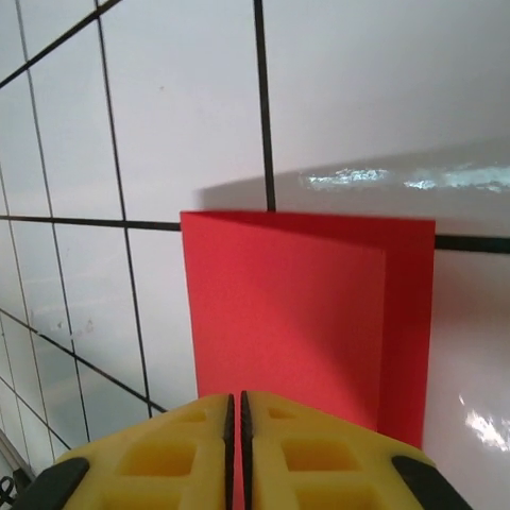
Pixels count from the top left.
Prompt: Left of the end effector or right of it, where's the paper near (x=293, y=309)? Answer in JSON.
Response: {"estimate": "right"}

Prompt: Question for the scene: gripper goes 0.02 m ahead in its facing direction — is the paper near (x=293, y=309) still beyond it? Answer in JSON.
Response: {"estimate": true}

